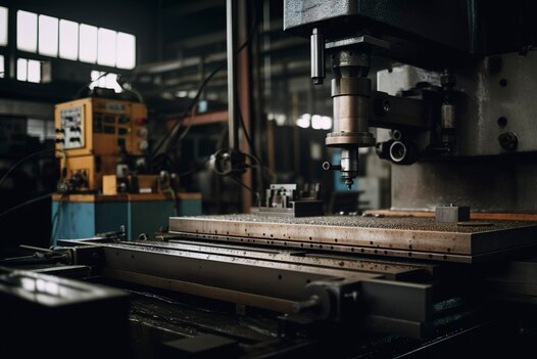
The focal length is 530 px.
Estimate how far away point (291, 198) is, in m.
1.60
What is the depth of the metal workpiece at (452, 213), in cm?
123.5
